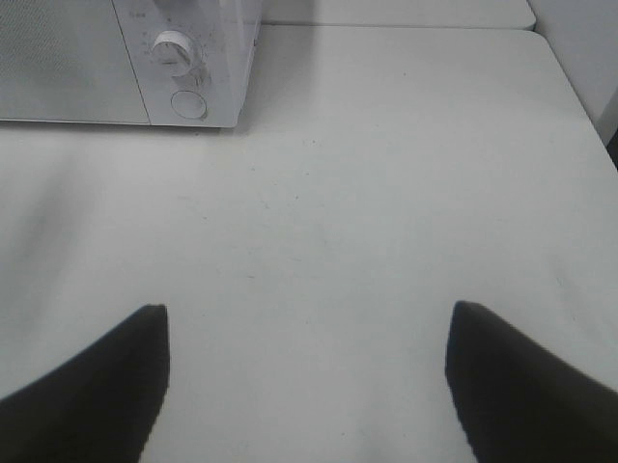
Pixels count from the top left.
Q1. Tell me how to nudge the arm so it's aiming right at the round button seen at x=187, y=103. Reply in plain English.
A1. Relative to where the gripper currently aims, the round button seen at x=187, y=103 lies 115 millimetres left and 0 millimetres up.

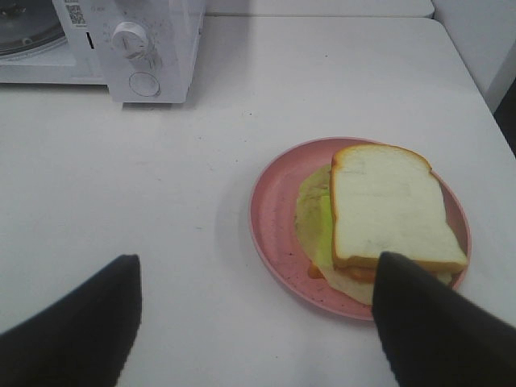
Q2. Tell me how to nudge the arm so it's aiming right at the round button seen at x=143, y=84. Reply in plain English.
A2. Relative to where the gripper currently aims, the round button seen at x=143, y=84 lies 130 millimetres left and 3 millimetres up.

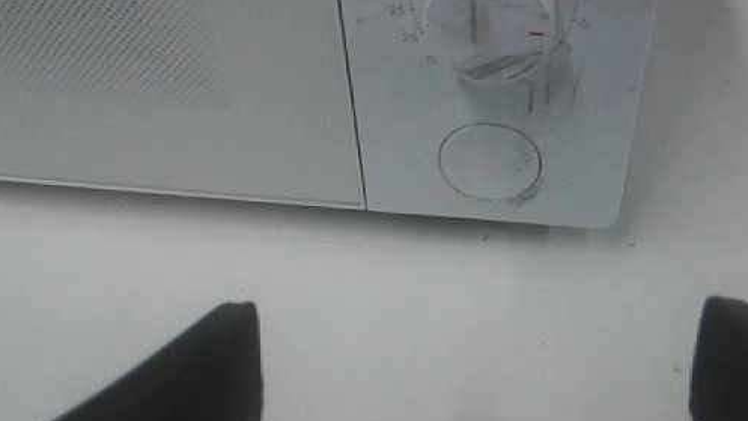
Q3. Tell me how to nudge the arm so it's aiming right at the dial. Reply in plain English.
A3. Relative to where the gripper currently aims, the dial lies 6 millimetres right and 39 millimetres up.

